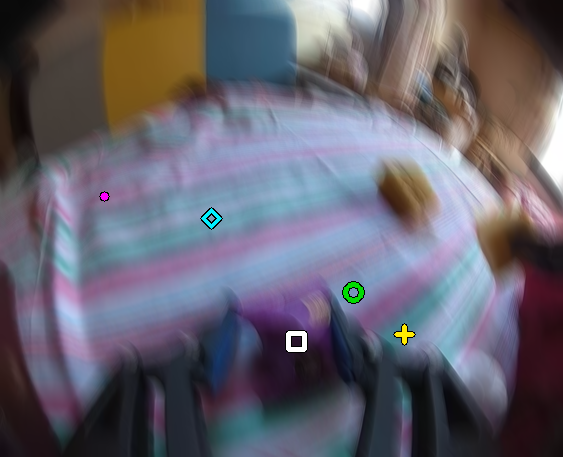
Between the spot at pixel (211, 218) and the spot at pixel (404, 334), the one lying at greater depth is the spot at pixel (211, 218).
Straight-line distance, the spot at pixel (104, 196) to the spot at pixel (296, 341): 22.1 cm.
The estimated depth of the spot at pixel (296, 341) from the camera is 9.4 cm.
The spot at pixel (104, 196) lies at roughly 16.3 cm from the camera.
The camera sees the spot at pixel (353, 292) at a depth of 14.9 cm.
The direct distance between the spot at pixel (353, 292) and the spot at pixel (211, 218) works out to 12.5 cm.
